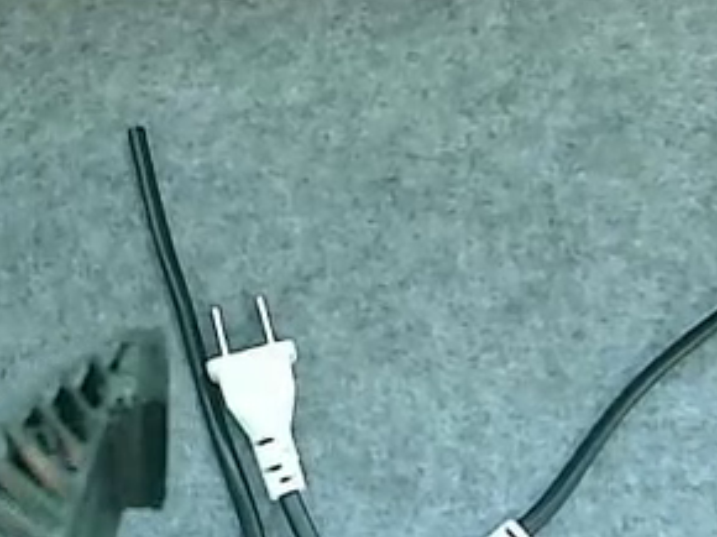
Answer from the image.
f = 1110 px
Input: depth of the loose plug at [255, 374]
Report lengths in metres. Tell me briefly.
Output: The camera is separated from the loose plug at [255, 374] by 0.293 m.
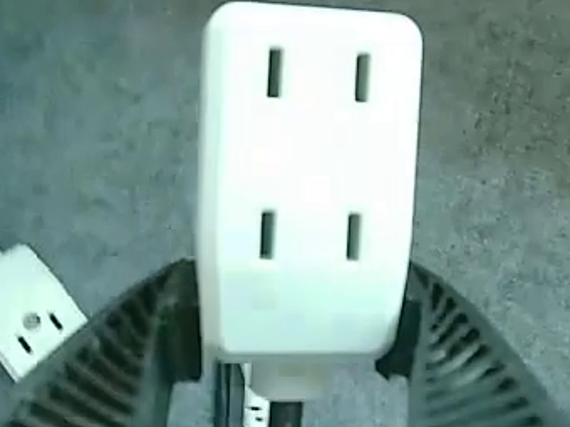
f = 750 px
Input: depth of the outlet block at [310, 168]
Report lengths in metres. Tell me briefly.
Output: The camera is separated from the outlet block at [310, 168] by 0.110 m.
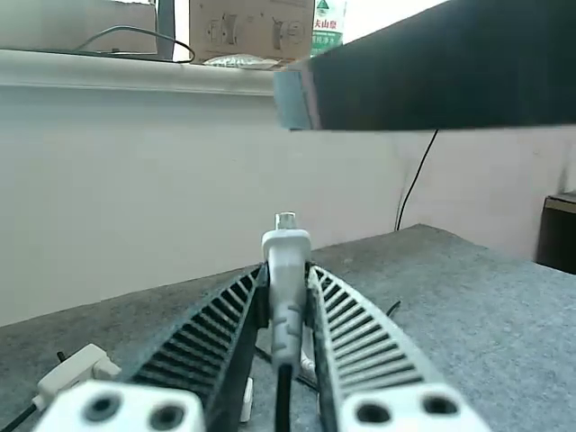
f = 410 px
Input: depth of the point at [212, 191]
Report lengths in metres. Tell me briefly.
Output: The camera is separated from the point at [212, 191] by 0.555 m.
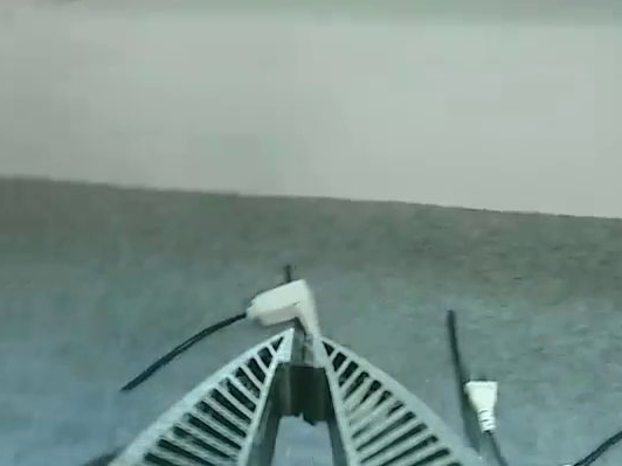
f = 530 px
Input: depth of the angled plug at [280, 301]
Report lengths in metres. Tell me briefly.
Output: The camera is separated from the angled plug at [280, 301] by 0.465 m.
